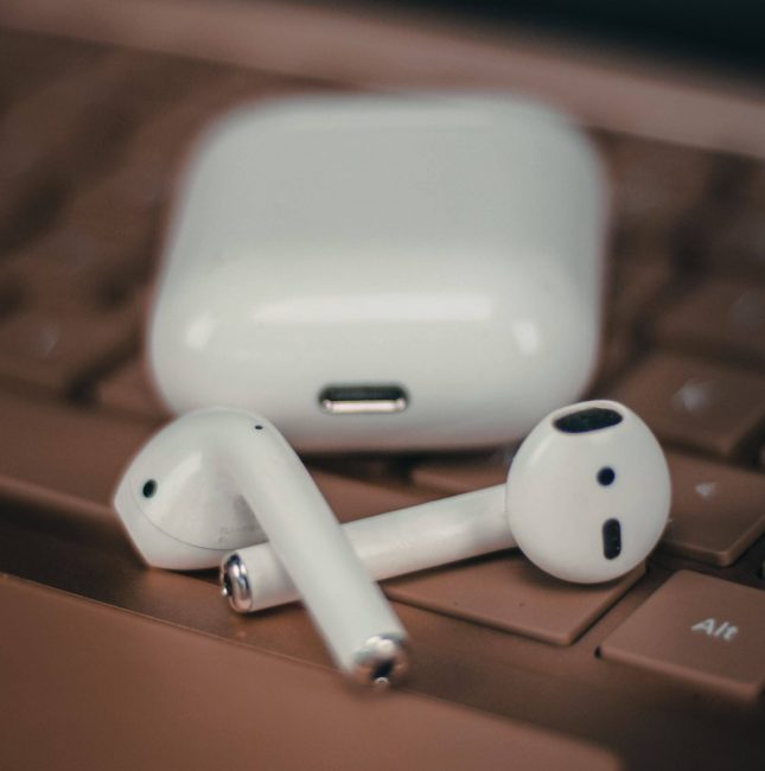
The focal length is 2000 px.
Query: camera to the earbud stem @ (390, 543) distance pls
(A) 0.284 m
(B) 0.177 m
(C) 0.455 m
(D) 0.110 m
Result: (B) 0.177 m
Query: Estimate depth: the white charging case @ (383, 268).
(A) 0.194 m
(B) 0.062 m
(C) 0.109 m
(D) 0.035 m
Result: (A) 0.194 m
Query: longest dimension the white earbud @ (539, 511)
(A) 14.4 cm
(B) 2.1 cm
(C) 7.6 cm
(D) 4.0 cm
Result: (D) 4.0 cm
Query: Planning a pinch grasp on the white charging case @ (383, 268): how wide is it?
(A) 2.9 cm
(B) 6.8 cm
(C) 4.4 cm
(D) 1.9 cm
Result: (C) 4.4 cm
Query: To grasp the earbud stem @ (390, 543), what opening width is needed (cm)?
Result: 0.5 cm
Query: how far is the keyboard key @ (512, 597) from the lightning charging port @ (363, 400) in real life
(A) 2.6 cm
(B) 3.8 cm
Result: (A) 2.6 cm
